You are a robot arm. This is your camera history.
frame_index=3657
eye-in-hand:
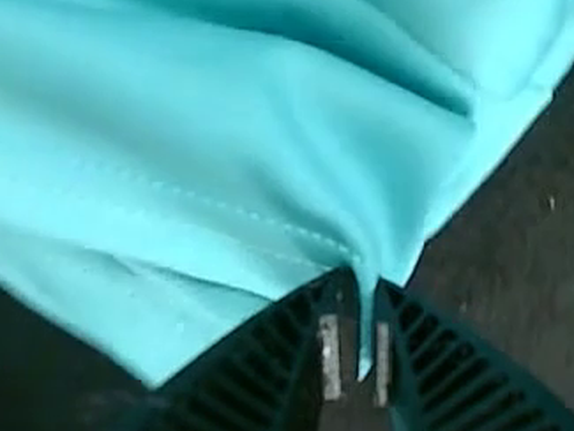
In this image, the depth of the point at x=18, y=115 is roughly 150 mm.
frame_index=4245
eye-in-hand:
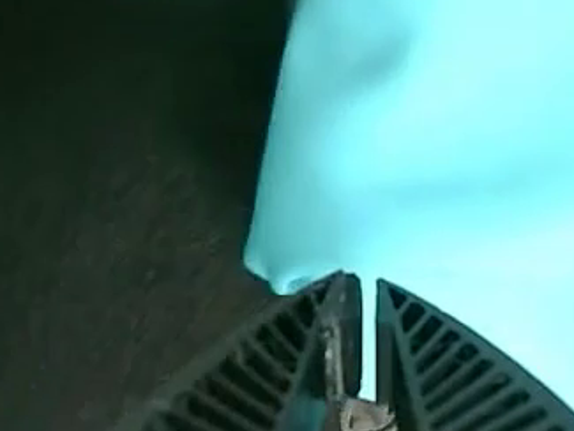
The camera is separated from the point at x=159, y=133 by 197 mm.
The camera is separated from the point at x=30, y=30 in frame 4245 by 197 mm.
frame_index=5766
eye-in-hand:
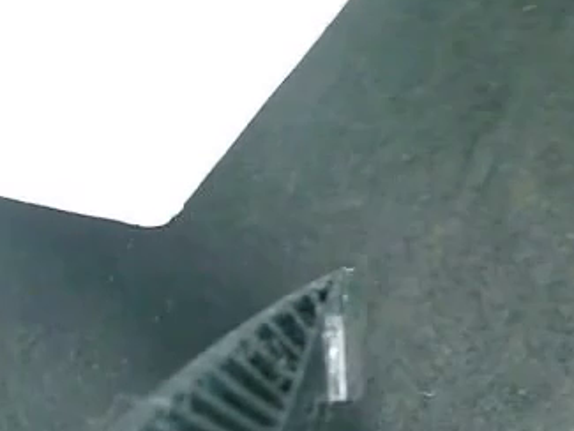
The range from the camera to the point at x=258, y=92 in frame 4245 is 196 mm.
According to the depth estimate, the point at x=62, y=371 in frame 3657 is 185 mm from the camera.
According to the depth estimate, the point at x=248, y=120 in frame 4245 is 196 mm from the camera.
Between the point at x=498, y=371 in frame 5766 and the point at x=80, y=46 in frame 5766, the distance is 139 mm.
